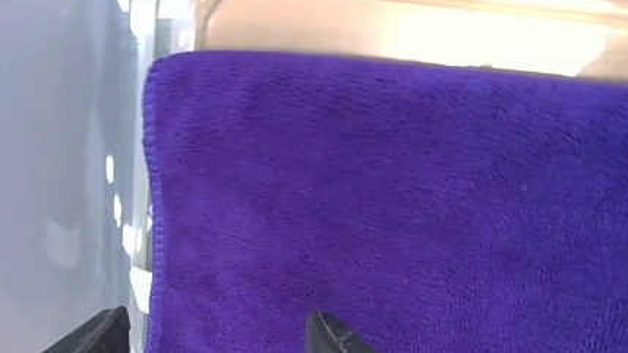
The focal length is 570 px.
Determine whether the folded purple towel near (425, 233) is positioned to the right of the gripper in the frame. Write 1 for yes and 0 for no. 1
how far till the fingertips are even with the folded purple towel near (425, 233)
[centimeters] 3.5 cm
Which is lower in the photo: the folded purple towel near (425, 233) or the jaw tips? the jaw tips
